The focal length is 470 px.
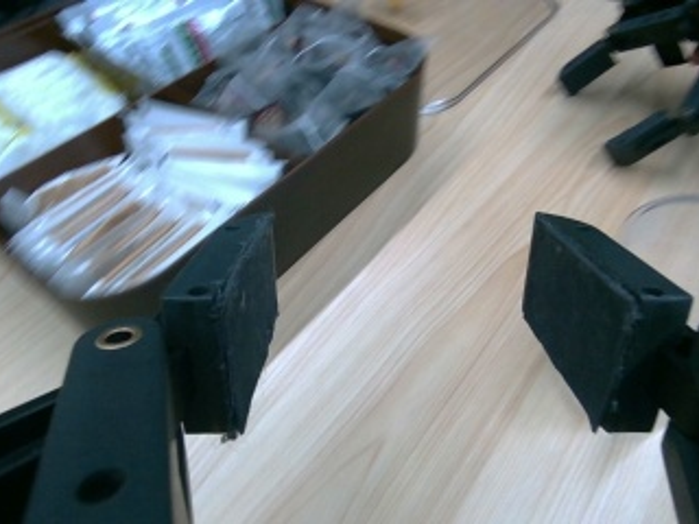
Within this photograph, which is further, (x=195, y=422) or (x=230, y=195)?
(x=230, y=195)

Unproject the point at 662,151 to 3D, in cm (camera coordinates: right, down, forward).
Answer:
(21.9, -7.7, 31.9)

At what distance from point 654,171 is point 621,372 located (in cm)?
29.2

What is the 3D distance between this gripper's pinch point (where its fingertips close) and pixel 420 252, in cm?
16.4

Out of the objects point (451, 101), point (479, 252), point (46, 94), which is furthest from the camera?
point (451, 101)

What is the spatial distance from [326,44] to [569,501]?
27.6cm

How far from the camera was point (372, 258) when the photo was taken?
27.2 cm

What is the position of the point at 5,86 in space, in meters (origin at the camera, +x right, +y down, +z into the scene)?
(-0.226, -0.116, 0.318)

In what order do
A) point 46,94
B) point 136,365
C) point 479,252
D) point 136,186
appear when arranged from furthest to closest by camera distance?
point 46,94 > point 479,252 > point 136,186 > point 136,365

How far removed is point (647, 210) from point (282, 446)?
0.255 m

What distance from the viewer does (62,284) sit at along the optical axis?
0.667ft

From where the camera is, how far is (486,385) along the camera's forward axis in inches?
8.76

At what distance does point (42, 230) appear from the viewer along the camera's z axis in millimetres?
224

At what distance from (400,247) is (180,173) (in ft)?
0.414

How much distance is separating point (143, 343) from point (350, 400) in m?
0.161

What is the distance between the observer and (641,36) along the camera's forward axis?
316 mm

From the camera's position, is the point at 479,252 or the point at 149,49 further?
the point at 149,49

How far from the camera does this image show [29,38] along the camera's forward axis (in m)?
0.334

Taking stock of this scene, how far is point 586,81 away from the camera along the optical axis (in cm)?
35.1

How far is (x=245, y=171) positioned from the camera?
0.801 feet

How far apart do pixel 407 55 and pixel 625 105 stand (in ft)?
0.615

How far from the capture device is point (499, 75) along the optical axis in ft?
1.252

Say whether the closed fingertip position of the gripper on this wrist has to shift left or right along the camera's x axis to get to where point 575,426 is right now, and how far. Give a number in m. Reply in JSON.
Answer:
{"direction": "right", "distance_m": 0.087}

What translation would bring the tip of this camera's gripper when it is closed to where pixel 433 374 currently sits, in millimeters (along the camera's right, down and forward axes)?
(26, 48, 115)

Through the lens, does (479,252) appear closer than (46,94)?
Yes

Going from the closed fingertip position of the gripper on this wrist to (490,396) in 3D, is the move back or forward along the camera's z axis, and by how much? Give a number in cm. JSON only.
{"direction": "forward", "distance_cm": 10.7}

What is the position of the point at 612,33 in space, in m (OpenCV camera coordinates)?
(0.188, -0.163, 0.327)
